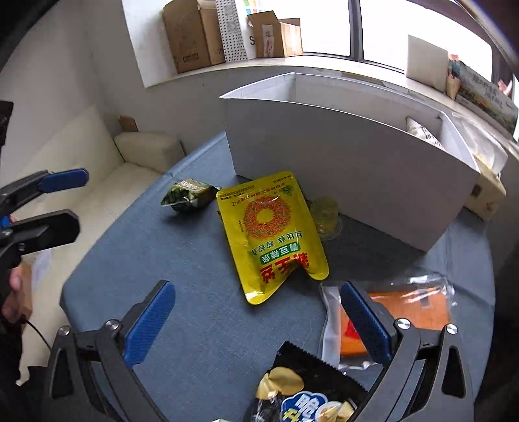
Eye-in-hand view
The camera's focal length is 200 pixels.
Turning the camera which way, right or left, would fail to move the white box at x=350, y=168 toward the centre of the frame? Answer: Left
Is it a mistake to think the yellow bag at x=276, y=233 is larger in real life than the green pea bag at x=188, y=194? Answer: No
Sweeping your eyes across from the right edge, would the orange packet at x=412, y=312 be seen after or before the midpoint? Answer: Before
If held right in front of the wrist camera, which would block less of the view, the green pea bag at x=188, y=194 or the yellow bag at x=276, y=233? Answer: The green pea bag
